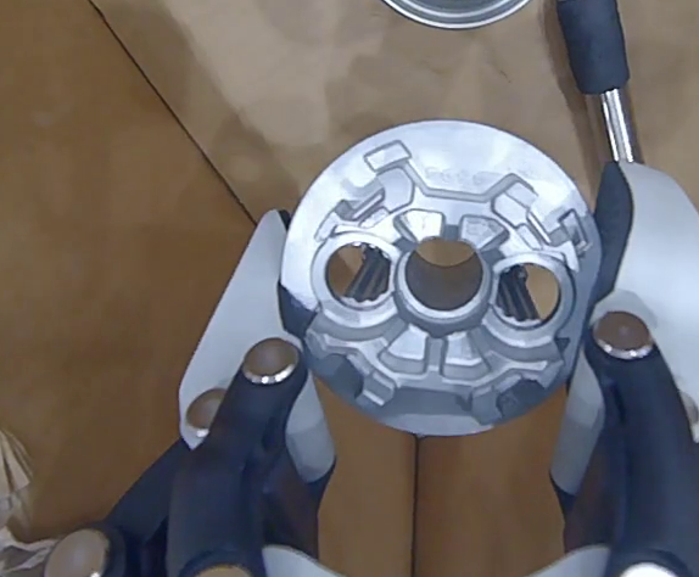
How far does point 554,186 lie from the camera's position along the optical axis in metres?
0.095

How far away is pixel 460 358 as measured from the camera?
0.344 feet

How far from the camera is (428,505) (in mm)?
270

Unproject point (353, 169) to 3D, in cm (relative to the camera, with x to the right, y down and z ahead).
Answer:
(-0.1, -1.9, 10.0)

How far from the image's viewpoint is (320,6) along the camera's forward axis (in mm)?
205

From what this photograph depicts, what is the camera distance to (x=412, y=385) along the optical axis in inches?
4.20

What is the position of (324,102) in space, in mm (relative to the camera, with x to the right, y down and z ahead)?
(-13, -68, 224)

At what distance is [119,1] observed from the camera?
0.702ft

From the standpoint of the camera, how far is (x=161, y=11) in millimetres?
214

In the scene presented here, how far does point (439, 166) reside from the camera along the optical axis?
0.097 metres

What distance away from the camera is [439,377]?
0.106m

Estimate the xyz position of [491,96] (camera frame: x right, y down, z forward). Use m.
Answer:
(0.050, -0.069, 0.212)
